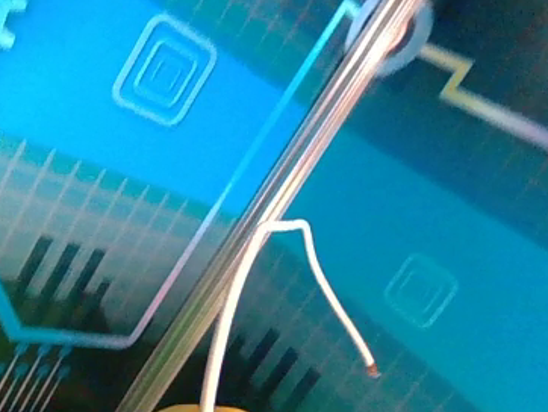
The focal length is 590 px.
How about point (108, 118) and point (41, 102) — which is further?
point (108, 118)

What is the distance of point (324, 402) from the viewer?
0.803 meters

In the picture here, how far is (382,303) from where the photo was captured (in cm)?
78.9

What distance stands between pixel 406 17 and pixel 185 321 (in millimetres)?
553

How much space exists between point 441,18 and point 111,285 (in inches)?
22.61

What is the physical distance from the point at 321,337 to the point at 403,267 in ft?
0.488

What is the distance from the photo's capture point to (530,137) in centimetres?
73.3

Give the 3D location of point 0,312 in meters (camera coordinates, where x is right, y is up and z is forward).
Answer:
(-0.341, -0.134, 0.695)

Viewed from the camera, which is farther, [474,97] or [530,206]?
[474,97]

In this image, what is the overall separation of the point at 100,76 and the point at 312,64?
12.72 inches

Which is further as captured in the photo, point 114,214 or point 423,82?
point 423,82

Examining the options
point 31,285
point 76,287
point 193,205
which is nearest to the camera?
point 31,285

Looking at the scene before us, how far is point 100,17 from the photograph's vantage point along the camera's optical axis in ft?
1.942

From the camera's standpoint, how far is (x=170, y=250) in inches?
33.13

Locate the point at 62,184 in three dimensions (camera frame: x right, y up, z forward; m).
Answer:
(-0.246, 0.026, 0.662)

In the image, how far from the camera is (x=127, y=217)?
755 millimetres

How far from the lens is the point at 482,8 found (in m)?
0.798

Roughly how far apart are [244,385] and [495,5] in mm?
618

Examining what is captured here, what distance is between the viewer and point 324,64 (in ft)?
2.796

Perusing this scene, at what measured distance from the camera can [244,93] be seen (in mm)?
779

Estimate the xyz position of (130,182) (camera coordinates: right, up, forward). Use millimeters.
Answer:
(-181, 29, 731)

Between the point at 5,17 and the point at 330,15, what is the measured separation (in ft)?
1.432

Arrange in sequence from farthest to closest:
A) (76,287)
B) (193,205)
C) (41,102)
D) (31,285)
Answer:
(193,205)
(76,287)
(31,285)
(41,102)
